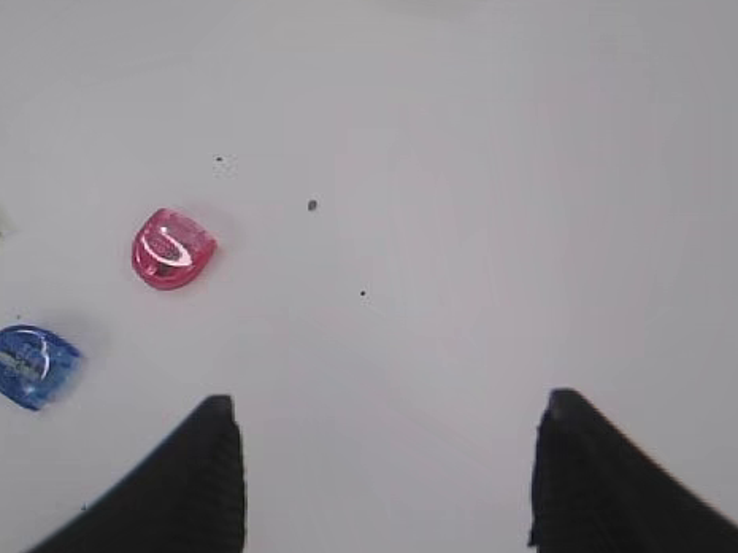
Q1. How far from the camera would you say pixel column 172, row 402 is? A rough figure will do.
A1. 419 mm

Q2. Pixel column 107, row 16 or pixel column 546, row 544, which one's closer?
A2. pixel column 546, row 544

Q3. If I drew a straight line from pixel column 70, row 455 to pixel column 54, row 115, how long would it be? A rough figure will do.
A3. 185 mm

